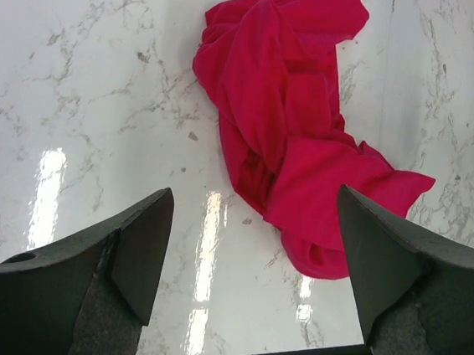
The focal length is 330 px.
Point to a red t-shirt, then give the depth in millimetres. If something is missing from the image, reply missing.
(278, 120), 296 mm
